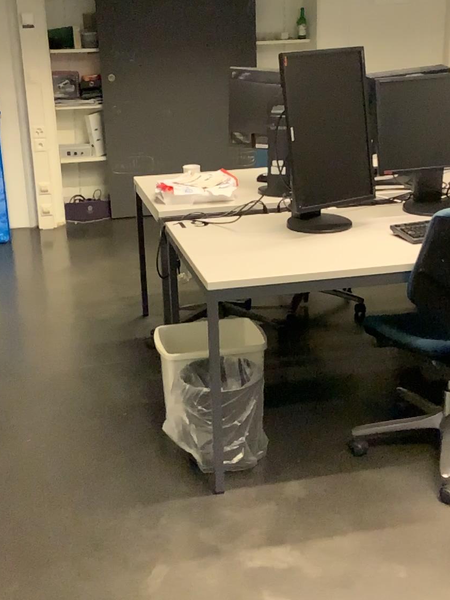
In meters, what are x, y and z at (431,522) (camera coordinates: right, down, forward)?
(0.62, 0.67, 2.61)

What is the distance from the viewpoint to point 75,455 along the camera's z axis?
306cm

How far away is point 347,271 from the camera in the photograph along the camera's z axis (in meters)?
2.67

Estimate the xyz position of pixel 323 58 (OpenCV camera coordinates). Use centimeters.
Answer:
(35, -86, 299)

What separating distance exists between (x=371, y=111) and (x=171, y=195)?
0.88m

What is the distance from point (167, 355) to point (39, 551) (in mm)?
869

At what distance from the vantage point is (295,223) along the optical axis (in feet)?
10.1

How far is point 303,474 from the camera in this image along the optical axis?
9.54 ft

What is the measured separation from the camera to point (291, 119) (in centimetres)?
289

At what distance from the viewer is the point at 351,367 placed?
374 centimetres

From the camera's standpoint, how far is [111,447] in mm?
3111

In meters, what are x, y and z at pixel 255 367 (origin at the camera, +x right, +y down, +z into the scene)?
(0.11, 0.24, 3.07)

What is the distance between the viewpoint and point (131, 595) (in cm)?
234

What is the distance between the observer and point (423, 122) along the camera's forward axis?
3.20 meters
